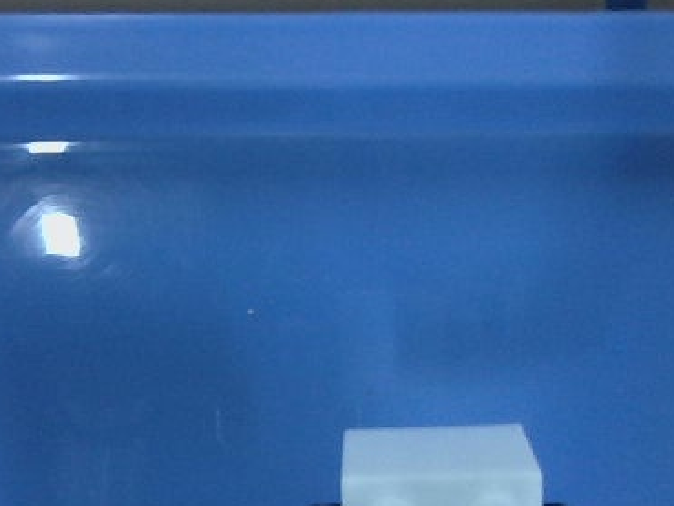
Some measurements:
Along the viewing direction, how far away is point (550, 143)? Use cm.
Approx. 18 cm

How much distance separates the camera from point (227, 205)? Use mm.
Approx. 181 mm

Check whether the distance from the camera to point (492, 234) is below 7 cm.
No

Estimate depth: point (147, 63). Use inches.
Approx. 6 in

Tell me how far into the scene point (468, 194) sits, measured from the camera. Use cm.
Approx. 18 cm

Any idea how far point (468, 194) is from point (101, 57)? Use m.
Approx. 0.08 m

